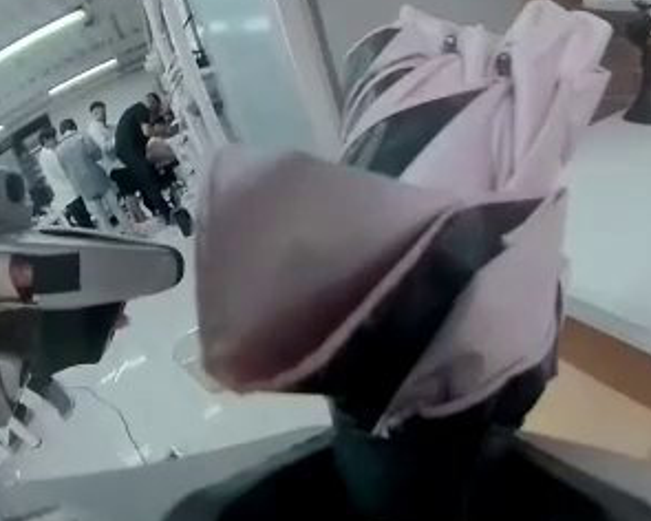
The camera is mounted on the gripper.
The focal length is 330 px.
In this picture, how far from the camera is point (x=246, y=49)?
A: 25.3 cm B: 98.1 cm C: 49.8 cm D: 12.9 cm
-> C: 49.8 cm
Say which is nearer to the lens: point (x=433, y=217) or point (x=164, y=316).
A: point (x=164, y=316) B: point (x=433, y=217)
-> B: point (x=433, y=217)
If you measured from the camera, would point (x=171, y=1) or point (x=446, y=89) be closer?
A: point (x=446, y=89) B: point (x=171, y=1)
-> A: point (x=446, y=89)
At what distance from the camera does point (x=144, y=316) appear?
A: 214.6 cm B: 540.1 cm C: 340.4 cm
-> A: 214.6 cm
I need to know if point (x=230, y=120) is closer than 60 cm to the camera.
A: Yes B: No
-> B: No
